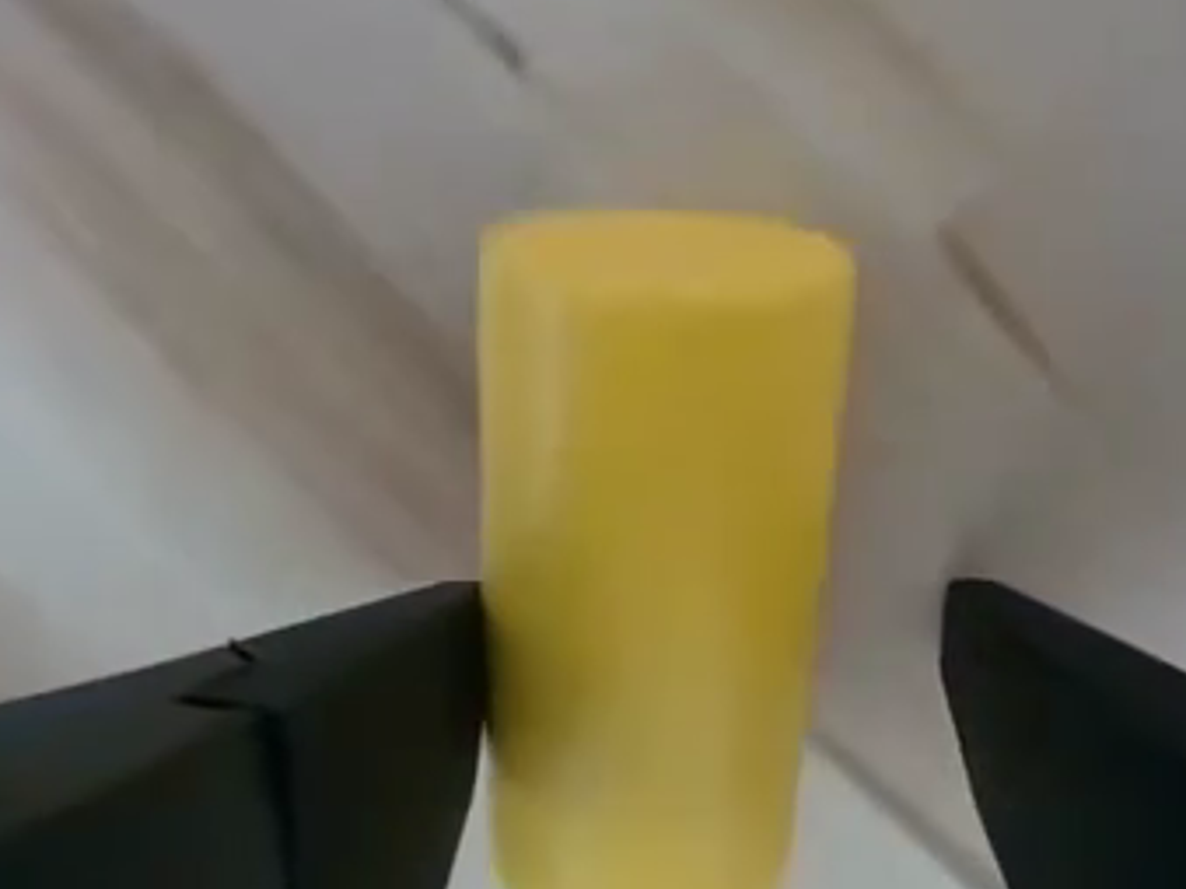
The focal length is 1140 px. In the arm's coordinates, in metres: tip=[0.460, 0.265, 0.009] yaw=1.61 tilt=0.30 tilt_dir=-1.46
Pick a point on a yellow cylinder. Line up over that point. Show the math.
Yellow cylinder: at (666, 568)
Going straight down, the gripper lands at: (717, 635)
Gap right in the picture ≈ -0.001 m
Gap up in the picture ≈ 0.013 m
Picture right, in the arm's axes = (cos(yaw), sin(yaw)) = (cos(1.61), sin(1.61)) = (-0.039, 0.999)
Picture up, in the arm's axes = (-sin(yaw), cos(yaw)) = (-0.999, -0.039)
Move = gap right × picture right + gap up × picture up = -0.001 × (-0.039, 0.999) + 0.013 × (-0.999, -0.039) = (-0.013, -0.002) m
New position = tip + move = (0.460, 0.265) + (-0.013, -0.002) = (0.447, 0.263) m
Length of the move = √((-0.013)² + (-0.002)²) = 0.013 m
Already lined up (within 0.02 m)? 0.013 < 0.02, so yes
